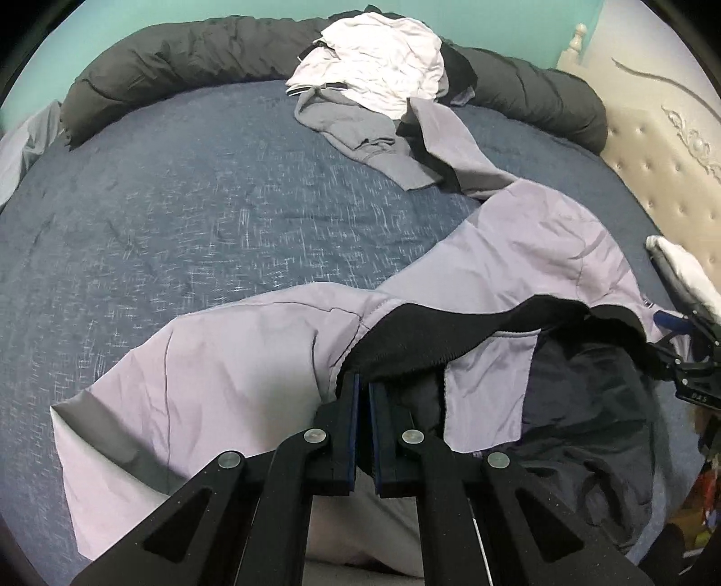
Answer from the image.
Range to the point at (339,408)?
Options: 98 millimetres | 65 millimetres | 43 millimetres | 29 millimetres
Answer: 98 millimetres
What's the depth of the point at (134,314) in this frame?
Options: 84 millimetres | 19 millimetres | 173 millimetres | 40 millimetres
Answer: 173 millimetres
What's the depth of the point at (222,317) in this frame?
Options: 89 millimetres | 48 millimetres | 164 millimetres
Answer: 164 millimetres
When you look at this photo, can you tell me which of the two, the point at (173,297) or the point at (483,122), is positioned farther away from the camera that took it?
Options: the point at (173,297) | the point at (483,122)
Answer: the point at (483,122)
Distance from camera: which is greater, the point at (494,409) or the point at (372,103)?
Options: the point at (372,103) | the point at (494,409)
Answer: the point at (372,103)
